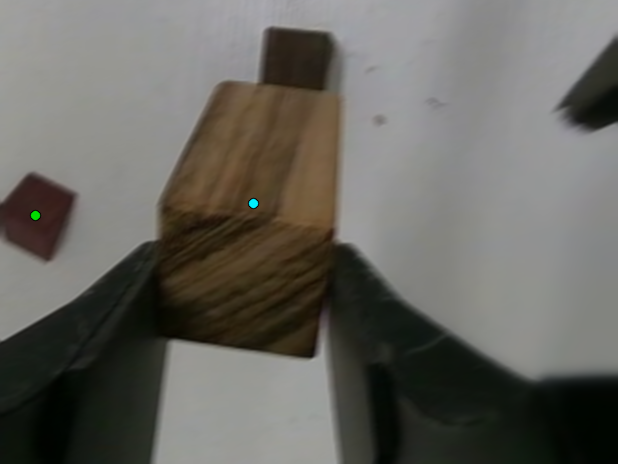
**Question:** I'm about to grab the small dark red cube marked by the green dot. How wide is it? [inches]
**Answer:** 1.3 inches, roughly.

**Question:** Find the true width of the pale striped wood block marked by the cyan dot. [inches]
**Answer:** 1.2 inches wide.

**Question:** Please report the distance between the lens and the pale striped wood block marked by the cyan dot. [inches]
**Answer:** Somewhere near 4.9 inches.

